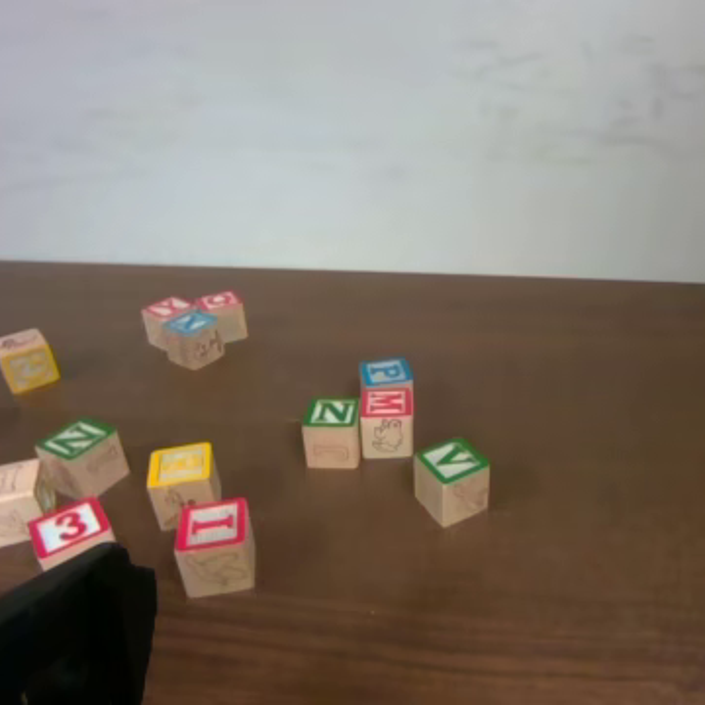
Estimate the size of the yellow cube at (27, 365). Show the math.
True size ≈ 4.0 cm
Edge pixels: (16, 334), (35, 387)
Size in the image = √((35 - 16)² + (387 - 334)²) = 56 px
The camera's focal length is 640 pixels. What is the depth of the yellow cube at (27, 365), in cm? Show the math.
Distance = focal length · true size / size in the image = 640 · 4.0 / 56 = 45.7 cm
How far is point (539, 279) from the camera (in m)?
0.617
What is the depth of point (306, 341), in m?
0.505
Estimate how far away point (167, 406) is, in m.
0.428
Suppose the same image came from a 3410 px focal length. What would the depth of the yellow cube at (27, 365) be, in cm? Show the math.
Distance = focal length · true size / size in the image = 3410 · 4.0 / 56 = 243.6 cm
